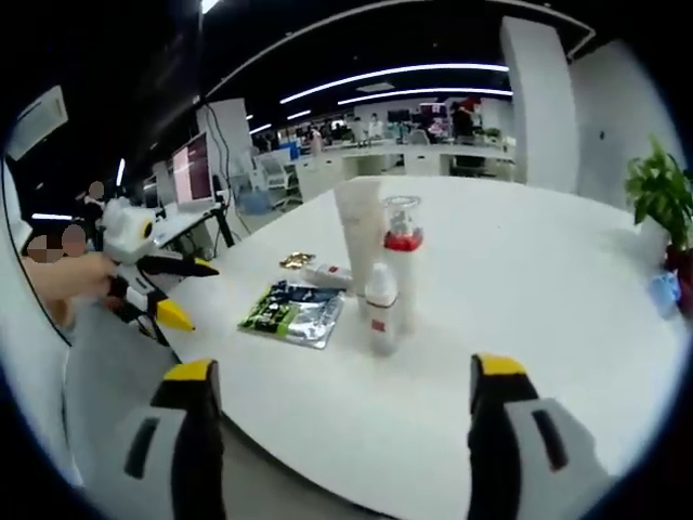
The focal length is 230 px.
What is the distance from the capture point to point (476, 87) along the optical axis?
3.539 m

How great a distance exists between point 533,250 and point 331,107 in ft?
18.579

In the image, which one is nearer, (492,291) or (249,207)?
(492,291)

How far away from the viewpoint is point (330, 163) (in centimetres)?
266.3

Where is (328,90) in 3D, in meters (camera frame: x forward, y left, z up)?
(4.289, 0.370, 3.989)

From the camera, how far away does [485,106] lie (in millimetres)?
3774

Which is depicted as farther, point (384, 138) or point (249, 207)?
point (384, 138)

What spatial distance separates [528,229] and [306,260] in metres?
0.564

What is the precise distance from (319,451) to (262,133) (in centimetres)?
583.9

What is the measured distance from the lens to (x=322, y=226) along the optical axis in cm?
64.3

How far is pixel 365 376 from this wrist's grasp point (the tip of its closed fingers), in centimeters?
13.0

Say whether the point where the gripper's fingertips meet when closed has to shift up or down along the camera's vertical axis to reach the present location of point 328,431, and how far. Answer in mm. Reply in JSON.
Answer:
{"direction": "down", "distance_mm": 116}

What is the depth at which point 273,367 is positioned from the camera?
0.259 m

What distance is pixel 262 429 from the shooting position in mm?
182

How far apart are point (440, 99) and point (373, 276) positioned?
6006 mm

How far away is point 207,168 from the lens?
0.554 meters

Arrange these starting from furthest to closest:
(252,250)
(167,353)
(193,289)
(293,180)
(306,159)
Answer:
(293,180)
(306,159)
(252,250)
(193,289)
(167,353)

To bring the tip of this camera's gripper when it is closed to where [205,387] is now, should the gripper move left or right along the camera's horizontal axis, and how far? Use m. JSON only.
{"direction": "left", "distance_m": 0.069}

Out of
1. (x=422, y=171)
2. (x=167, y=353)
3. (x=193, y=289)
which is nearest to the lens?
(x=167, y=353)

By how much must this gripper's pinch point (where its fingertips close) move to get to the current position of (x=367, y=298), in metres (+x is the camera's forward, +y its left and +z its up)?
(0.093, -0.012, 0.017)

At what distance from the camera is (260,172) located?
135.13 inches

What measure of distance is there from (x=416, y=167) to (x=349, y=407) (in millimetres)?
2389

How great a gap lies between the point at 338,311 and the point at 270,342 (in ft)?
0.364

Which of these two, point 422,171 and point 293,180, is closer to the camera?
point 422,171

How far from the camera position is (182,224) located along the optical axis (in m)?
0.545

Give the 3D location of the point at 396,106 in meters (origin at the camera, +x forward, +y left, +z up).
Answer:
(4.345, -1.228, 3.562)

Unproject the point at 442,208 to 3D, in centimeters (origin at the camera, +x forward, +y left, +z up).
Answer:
(62.3, -29.2, 15.1)
